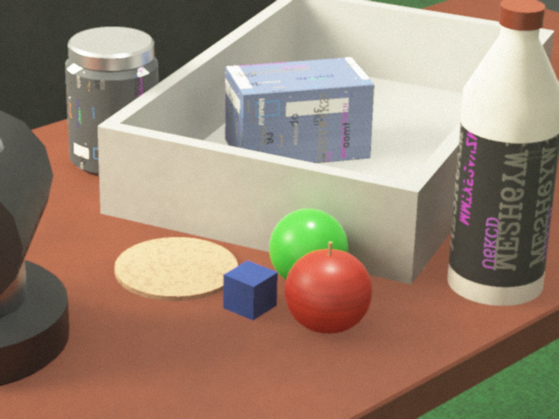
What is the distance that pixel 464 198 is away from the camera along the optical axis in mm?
1049

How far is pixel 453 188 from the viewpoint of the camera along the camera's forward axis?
1149mm

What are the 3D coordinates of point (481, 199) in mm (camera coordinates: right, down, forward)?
(140, -7, 1036)

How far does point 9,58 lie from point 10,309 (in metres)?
0.619

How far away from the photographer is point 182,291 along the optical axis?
3.498 feet

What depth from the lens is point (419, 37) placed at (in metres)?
1.416

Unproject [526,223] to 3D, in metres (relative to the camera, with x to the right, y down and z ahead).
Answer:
(0.171, 0.010, 1.040)

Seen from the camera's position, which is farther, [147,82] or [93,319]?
[147,82]

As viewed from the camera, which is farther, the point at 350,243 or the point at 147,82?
the point at 147,82

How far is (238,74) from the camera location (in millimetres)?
1263

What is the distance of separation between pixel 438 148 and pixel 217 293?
0.203m

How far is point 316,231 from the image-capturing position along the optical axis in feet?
3.454

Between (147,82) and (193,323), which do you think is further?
(147,82)

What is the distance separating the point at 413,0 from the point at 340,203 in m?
3.202

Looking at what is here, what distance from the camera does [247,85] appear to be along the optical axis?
1.240m

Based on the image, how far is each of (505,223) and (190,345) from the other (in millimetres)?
233

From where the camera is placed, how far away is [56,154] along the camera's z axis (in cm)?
128.1
